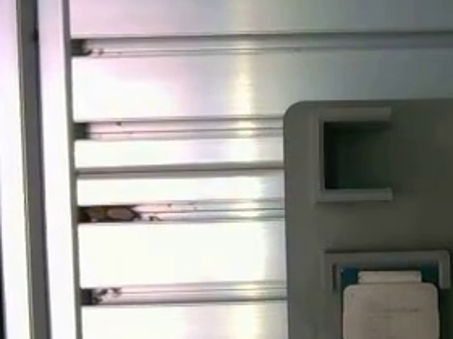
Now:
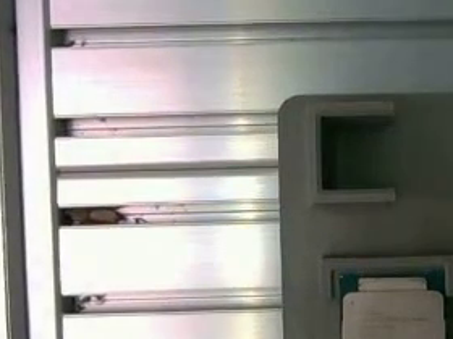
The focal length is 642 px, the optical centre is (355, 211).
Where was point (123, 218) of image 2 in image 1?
[138, 216]
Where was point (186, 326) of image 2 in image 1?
[197, 317]
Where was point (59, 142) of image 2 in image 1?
[78, 145]
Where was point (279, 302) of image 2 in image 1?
[284, 294]
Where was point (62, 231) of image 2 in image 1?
[81, 228]
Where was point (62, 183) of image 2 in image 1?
[81, 183]
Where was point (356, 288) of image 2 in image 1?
[356, 280]
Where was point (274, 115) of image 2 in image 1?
[279, 120]
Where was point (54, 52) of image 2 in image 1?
[73, 60]
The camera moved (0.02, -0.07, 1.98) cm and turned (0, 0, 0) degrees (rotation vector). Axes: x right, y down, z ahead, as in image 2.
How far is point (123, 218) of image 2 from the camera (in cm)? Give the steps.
Same point in image 1: (138, 216)
Lens distortion: small
With the camera's turn undone = (138, 216) rotated by (0, 0, 0) degrees = (138, 216)
Shift in x = 138 − 123 = 15 px
Pixels from centre = 138 − 355 = -217 px
Depth = (focal length × move right − pixels from centre × move ahead) / shift = (642 × 0.02 − (-217) × 1.98) / 15 = (12.84 − (-429.66)) / 15 = 442.5 / 15 = 29.5 cm
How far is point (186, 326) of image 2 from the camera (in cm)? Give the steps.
Same point in image 1: (197, 317)
Lens distortion: small
With the camera's turn undone = (197, 317) rotated by (0, 0, 0) degrees = (197, 317)
Shift in x = 197 − 186 = 11 px
Pixels from centre = 197 − 355 = -158 px
Depth = (focal length × move right − pixels from centre × move ahead) / shift = (642 × 0.02 − (-158) × 1.98) / 11 = (12.84 − (-312.84)) / 11 = 325.68 / 11 = 29.6 cm
